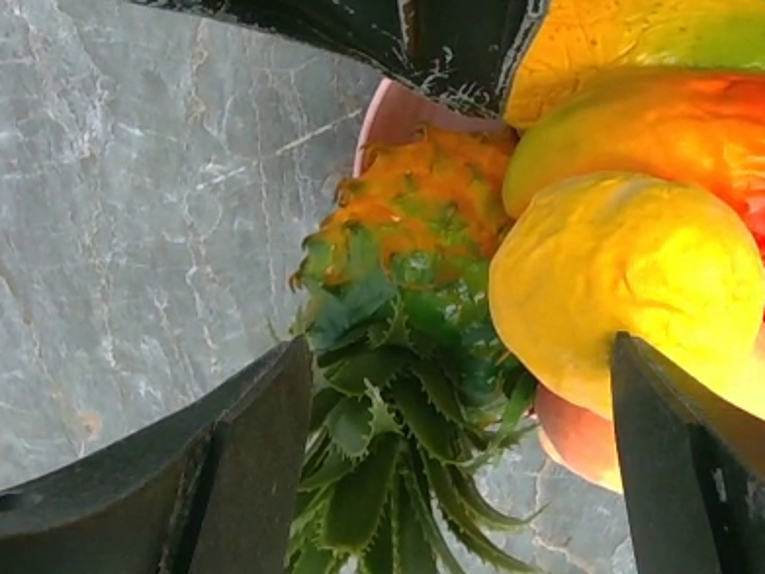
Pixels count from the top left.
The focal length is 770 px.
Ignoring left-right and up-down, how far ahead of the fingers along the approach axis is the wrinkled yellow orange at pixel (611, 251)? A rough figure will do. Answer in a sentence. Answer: Depth-wise, along the approach, the wrinkled yellow orange at pixel (611, 251) lies in front of the fingers by 2 cm.
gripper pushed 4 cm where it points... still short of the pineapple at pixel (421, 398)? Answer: nope
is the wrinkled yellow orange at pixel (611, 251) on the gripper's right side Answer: yep
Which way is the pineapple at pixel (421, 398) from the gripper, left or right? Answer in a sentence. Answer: From the hand's current position, the pineapple at pixel (421, 398) is to the left.
